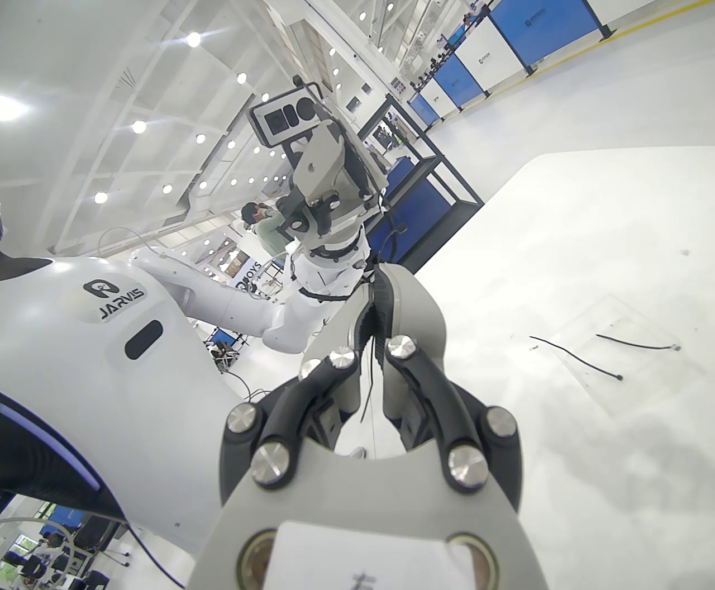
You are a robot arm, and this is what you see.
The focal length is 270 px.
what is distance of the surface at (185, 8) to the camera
116.2 inches
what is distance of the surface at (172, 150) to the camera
183.0 inches
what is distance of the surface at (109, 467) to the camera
10.2 inches
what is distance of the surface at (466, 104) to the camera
183.7 inches
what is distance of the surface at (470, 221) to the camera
29.6 inches
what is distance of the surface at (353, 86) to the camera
226.5 inches
